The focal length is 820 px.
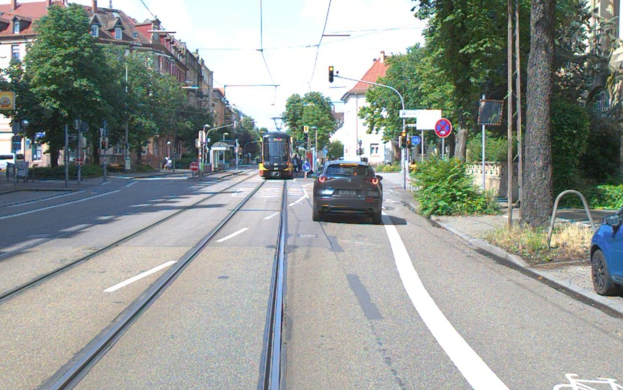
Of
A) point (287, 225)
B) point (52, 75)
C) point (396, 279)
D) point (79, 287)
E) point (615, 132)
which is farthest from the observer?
point (52, 75)

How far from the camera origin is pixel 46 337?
7173 mm

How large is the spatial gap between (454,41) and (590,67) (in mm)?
10980

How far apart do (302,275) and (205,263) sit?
185 centimetres

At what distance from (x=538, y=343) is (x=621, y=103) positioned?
24888mm

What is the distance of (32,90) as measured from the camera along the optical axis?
64.3m

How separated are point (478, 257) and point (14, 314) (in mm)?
8388

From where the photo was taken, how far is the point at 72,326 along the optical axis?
25.2ft

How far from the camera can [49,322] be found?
25.8 ft

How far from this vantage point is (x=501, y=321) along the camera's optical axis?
27.6 ft

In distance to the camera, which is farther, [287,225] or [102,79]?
[102,79]

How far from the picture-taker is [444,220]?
23651mm

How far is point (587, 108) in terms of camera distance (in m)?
29.2

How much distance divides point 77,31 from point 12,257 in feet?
186

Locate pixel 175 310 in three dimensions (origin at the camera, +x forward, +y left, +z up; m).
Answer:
(8.49, 1.40, -1.13)

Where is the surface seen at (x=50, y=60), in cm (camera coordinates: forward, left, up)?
(6653, 2124, 1039)

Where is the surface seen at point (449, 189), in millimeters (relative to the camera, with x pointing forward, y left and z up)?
(24812, -4159, 149)

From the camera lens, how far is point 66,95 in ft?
215

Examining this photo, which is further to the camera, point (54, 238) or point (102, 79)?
point (102, 79)

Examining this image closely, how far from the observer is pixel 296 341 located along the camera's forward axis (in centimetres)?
725

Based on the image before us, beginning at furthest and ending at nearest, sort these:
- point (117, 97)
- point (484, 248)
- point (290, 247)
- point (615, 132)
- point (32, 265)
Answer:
point (117, 97)
point (615, 132)
point (484, 248)
point (290, 247)
point (32, 265)

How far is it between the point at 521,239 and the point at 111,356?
32.9 feet

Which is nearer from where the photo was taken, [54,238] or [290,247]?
[290,247]
